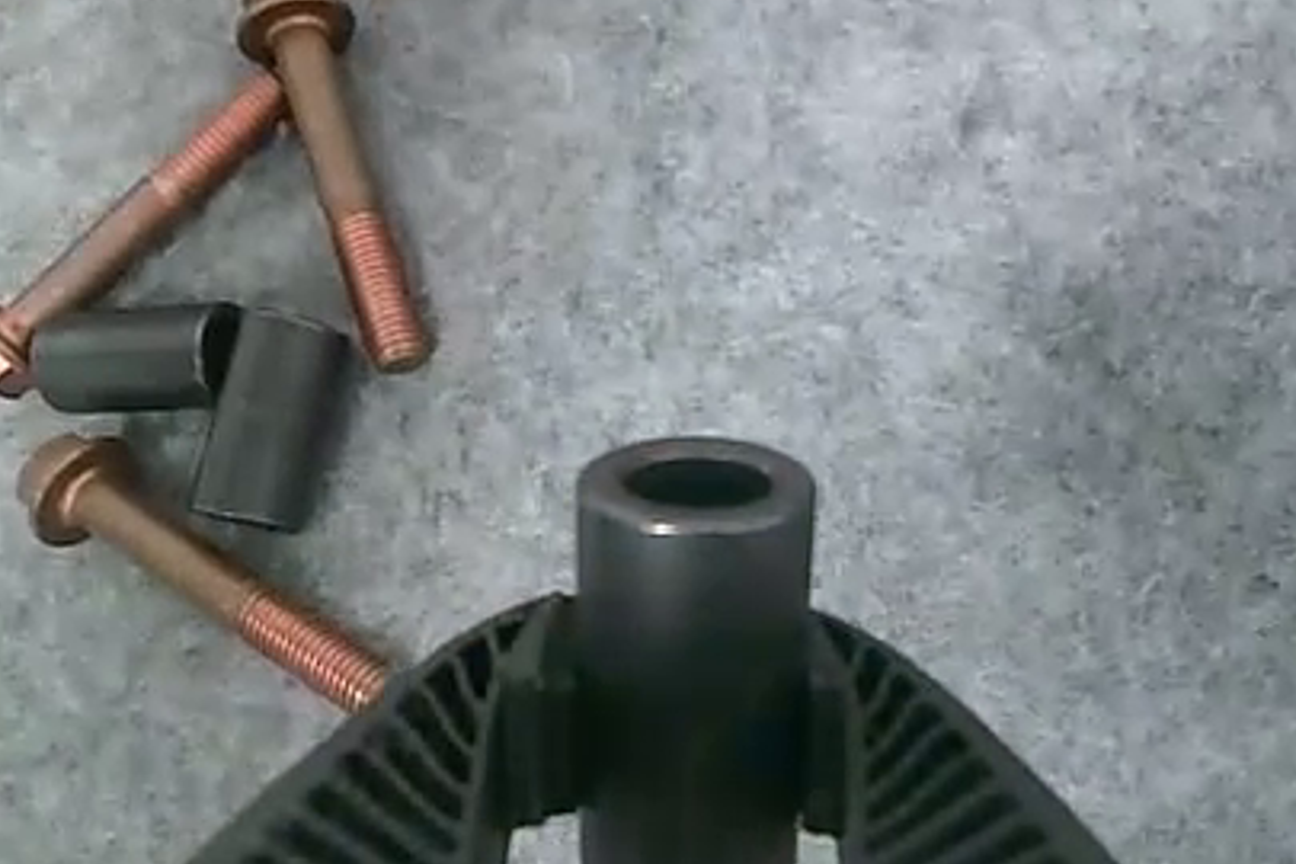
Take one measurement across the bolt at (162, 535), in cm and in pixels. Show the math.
Physical size ≈ 6.6 cm
Endpoints: (27, 461), (369, 649)
Apparent size = √((369 - 27)² + (649 - 461)²) = 390 px
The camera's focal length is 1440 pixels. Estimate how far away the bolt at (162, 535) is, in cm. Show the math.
Depth = focal length × physical size / apparent size = 1440 × 6.6 / 390 = 24.4 cm
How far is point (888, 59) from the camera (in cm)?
23.7
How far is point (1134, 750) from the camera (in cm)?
20.2
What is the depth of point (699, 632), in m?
0.111
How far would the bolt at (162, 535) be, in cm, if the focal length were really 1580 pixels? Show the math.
Depth = focal length × physical size / apparent size = 1580 × 6.6 / 390 = 26.7 cm
